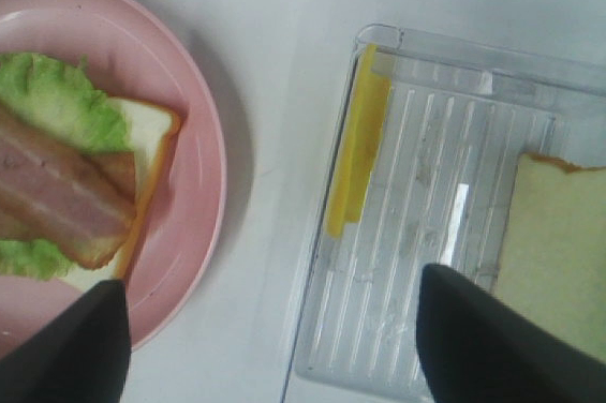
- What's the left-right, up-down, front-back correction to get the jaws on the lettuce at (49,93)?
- Move 0.107 m left, 0.010 m up and 0.176 m forward.
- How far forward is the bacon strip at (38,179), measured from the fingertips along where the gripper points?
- Close to 0.157 m.
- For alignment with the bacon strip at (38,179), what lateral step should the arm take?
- That's 0.112 m left.
